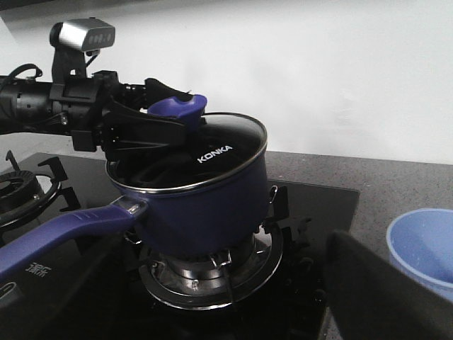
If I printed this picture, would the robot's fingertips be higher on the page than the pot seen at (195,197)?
no
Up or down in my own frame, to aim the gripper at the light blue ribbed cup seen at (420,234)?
down
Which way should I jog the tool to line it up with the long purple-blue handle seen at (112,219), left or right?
left
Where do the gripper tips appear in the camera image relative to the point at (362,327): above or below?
above
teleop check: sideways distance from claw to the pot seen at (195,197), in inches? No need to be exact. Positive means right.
-1
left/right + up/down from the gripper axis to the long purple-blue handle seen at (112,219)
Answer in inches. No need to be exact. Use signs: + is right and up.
(-4, -3)
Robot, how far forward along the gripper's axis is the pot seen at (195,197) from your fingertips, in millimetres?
157
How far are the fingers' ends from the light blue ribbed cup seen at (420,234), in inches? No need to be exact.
10
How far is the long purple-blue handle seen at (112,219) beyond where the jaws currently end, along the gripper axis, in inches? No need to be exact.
6
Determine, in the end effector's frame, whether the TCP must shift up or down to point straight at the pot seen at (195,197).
down
